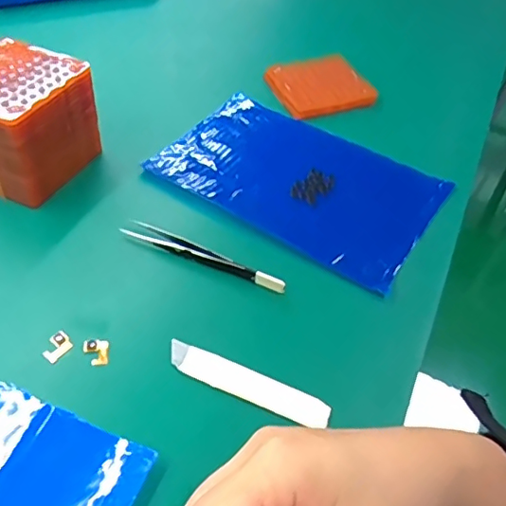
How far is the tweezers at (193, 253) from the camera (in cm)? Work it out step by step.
Opposite edges: (120, 228), (284, 290)
True size across the view: about 12.5 cm
Size in the image = sqrt((284 - 120)^2 + (290 - 228)^2) = 175 px
Focal length: about 540 px
Distance = focal length * true size / size in the image = 540 * 12.5 / 175 = 38.6 cm
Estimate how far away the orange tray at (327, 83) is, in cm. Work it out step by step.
Opposite edges: (264, 75), (378, 95)
True size across the view: about 11.9 cm
Size in the image = sqrt((378 - 264)^2 + (95 - 75)^2) = 116 px
Distance = focal length * true size / size in the image = 540 * 11.9 / 116 = 55.4 cm
